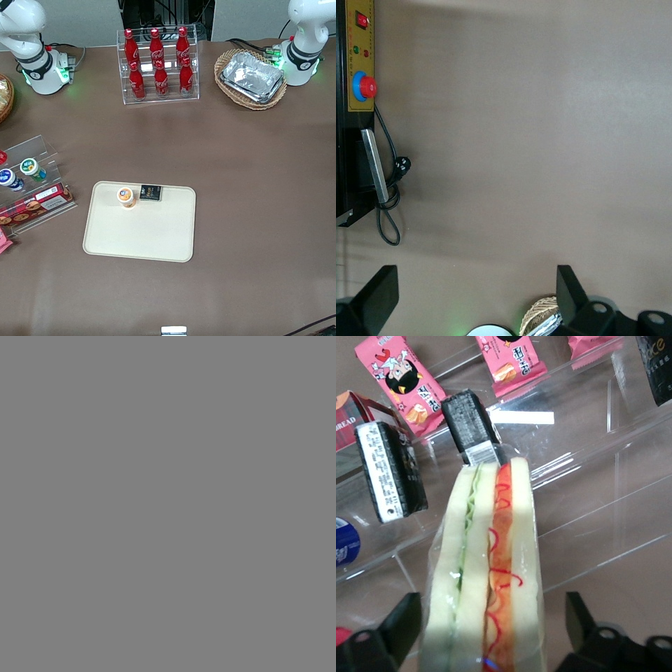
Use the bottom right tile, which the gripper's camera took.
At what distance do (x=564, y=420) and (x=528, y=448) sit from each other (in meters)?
0.056

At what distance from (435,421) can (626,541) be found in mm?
269

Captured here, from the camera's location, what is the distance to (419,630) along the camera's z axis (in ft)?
0.447

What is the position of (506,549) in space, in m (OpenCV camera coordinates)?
(0.002, 0.023, 0.138)

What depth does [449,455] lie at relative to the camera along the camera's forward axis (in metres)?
0.330

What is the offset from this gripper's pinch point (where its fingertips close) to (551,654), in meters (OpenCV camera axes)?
(0.068, 0.149, 0.201)

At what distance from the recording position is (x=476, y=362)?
0.325 metres

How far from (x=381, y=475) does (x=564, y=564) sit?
9.54 inches

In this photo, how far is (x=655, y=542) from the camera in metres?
0.335

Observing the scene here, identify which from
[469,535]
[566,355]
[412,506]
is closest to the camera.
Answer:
[469,535]

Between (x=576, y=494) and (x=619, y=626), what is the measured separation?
184 millimetres

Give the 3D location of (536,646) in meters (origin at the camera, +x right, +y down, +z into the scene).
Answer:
(0.014, 0.060, 0.112)

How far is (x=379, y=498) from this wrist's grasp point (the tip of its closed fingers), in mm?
116

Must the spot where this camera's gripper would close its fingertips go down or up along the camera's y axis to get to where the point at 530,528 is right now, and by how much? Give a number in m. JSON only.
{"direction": "up", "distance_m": 0.040}

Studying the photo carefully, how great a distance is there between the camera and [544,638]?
0.121 meters

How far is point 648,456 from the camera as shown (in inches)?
12.81

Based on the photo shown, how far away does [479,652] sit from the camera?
110mm

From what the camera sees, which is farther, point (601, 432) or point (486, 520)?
point (601, 432)

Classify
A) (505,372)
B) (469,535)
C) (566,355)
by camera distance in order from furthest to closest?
(566,355) → (505,372) → (469,535)

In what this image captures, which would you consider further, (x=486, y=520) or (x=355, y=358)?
(x=355, y=358)

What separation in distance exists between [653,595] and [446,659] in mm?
322

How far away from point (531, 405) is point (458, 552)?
0.244m

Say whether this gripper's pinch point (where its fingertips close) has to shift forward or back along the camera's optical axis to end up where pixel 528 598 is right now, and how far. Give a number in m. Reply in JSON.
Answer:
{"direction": "back", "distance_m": 0.032}

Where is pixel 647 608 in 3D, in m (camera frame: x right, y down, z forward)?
(0.187, 0.136, 0.343)

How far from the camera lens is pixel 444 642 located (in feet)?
0.373

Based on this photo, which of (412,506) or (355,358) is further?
(355,358)

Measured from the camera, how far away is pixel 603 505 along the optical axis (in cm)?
33.4
